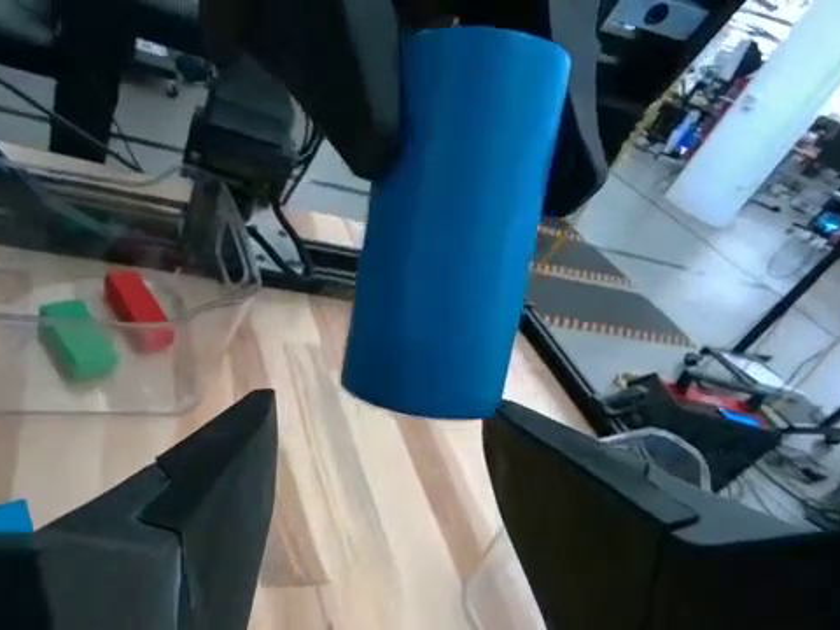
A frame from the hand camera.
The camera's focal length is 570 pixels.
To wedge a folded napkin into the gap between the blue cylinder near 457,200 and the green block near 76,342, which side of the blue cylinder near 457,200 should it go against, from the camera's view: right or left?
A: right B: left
B
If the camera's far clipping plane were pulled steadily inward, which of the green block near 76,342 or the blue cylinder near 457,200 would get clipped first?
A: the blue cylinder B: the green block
B
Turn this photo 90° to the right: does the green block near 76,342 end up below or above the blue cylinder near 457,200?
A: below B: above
B
